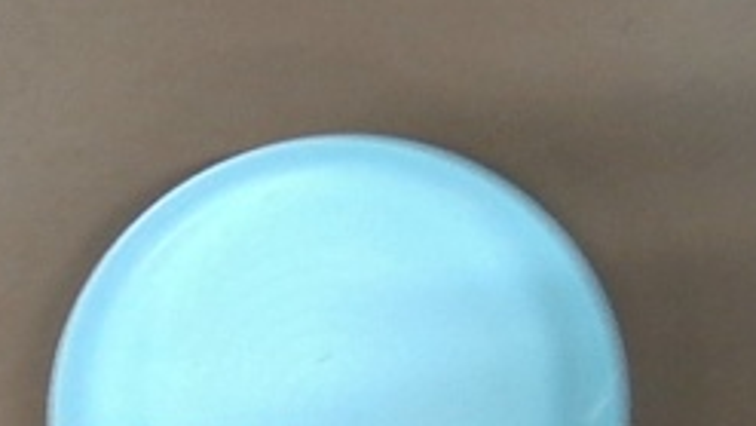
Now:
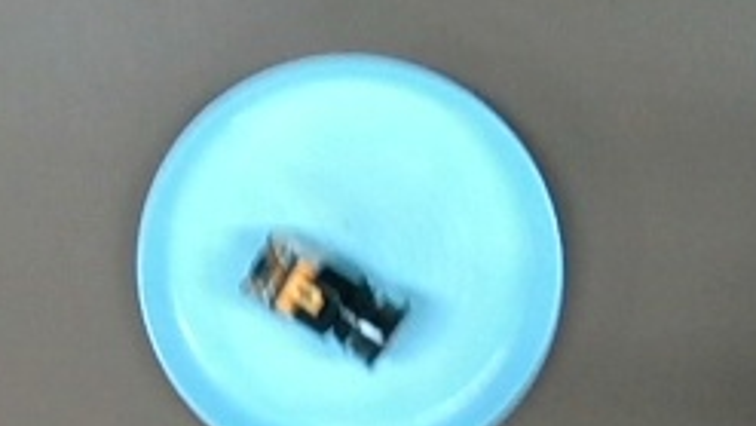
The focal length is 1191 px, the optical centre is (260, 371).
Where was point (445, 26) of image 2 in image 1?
[417, 80]
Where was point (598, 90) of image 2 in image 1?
[625, 136]
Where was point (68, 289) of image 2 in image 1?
out of view
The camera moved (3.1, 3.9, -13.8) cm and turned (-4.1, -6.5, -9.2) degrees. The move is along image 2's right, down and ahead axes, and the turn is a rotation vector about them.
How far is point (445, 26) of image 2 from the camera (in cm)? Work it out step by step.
Same point in image 1: (417, 80)
Lens distortion: small
Corrected for the turn = (417, 80) rotated by (4.1, 6.5, 9.2) degrees = (615, 21)
Shift in x = 615 - 445 = 170 px
Pixels from centre = 615 - 260 = 355 px
Depth = (focal length × move right - pixels from centre × move ahead) / shift = (1191 × 3.1 - 355 × (-13.8)) / 170 = (3692.1 - (-4899)) / 170 = 8591.1 / 170 = 50.5 cm
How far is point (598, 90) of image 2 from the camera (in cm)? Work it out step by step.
Same point in image 1: (625, 136)
Lens distortion: small
Corrected for the turn = (625, 136) rotated by (4.1, 6.5, 9.2) degrees = (828, 110)
Shift in x = 828 - 598 = 230 px
Pixels from centre = 828 - 260 = 568 px
Depth = (focal length × move right - pixels from centre × move ahead) / shift = (1191 × 3.1 - 568 × (-13.8)) / 230 = (3692.1 - (-7838.4)) / 230 = 11530.5 / 230 = 50.1 cm
